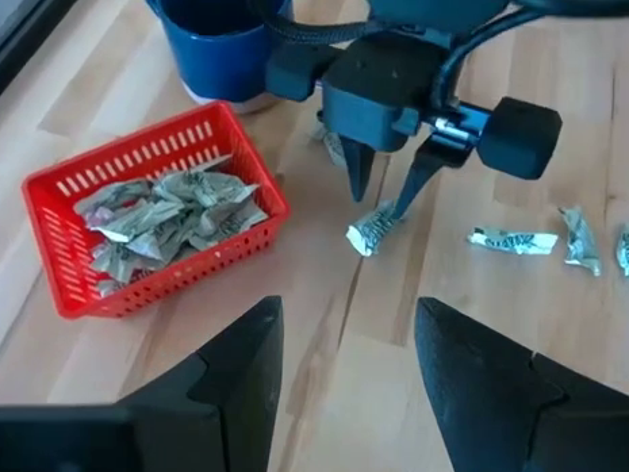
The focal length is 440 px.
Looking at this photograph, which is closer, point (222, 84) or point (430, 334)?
point (430, 334)

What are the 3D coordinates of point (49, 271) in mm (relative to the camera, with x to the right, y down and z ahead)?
(-161, 21, 262)

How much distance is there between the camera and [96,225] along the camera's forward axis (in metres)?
0.309

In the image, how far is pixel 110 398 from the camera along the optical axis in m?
0.285

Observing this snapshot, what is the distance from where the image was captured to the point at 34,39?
0.421 meters

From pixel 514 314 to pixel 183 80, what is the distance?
32.7cm

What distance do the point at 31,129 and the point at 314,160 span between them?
0.827 feet

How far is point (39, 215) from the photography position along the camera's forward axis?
0.285 m

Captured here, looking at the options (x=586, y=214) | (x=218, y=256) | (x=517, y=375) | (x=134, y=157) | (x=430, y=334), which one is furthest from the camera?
(x=586, y=214)

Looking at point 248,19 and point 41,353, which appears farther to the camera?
point 248,19

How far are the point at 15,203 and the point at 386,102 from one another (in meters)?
0.310

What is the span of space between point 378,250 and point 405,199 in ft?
0.146

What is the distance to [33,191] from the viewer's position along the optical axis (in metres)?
0.292

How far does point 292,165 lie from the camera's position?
14.40 inches

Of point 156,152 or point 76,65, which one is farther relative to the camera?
point 76,65

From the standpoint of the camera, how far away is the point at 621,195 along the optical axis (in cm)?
35.4

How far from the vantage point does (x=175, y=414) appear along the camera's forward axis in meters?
0.043

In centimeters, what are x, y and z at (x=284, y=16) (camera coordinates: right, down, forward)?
(-2.2, -16.5, 32.9)

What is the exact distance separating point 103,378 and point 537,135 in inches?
12.06

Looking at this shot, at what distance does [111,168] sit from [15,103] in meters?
0.164

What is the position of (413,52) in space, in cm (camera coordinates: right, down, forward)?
(5.3, -9.8, 23.5)

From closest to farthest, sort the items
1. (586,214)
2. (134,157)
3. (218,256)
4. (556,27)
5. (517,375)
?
1. (517,375)
2. (218,256)
3. (134,157)
4. (586,214)
5. (556,27)

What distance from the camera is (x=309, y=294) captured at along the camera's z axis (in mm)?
317
